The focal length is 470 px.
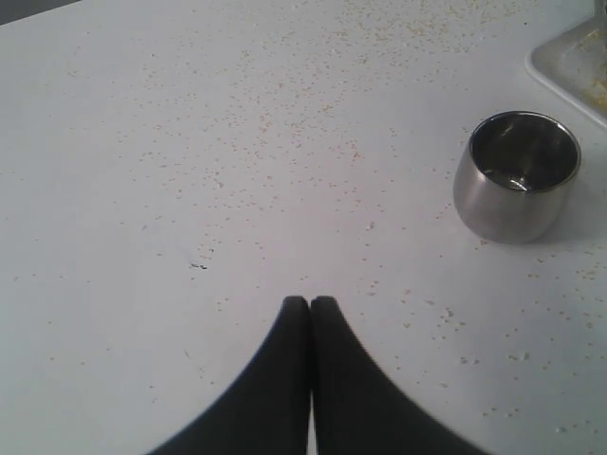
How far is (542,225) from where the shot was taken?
12.40 inches

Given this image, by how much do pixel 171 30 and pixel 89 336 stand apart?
358 mm

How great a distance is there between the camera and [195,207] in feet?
1.33

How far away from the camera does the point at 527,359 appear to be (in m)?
0.30

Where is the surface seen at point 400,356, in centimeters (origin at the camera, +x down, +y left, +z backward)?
(10.1, -6.6, -31.4)

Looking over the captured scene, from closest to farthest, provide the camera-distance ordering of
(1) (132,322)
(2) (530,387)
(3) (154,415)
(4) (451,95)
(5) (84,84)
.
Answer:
(2) (530,387), (3) (154,415), (1) (132,322), (4) (451,95), (5) (84,84)

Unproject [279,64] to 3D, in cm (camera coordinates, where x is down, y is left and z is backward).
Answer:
(-14.8, 2.4, -48.9)

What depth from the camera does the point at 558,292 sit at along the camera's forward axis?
0.32 m

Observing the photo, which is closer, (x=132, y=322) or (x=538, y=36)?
(x=132, y=322)

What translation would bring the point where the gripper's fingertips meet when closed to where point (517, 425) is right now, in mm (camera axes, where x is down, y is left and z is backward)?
(99, -127, -163)

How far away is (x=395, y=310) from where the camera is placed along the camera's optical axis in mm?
331

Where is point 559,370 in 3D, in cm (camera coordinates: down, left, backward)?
(10.3, -16.1, -29.6)

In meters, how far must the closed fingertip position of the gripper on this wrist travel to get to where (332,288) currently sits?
0.23

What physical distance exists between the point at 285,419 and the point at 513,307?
29.5 centimetres

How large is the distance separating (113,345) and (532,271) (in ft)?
1.01

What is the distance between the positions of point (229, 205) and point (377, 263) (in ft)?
0.45

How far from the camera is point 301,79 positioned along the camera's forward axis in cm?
47.3

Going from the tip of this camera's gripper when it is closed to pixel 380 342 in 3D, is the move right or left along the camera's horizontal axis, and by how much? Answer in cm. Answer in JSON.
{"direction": "right", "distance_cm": 5.2}

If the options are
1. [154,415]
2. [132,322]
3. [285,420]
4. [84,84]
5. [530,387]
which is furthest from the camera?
[84,84]

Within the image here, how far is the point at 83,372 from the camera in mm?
338

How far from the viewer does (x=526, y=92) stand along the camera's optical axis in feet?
1.38

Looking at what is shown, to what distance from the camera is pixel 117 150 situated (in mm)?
454

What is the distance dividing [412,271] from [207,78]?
0.975ft

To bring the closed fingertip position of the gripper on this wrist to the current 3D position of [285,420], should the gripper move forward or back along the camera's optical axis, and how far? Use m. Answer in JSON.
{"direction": "back", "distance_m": 0.053}

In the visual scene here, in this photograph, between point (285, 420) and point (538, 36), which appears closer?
point (285, 420)

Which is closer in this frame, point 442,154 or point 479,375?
point 479,375

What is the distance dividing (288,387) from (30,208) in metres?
0.43
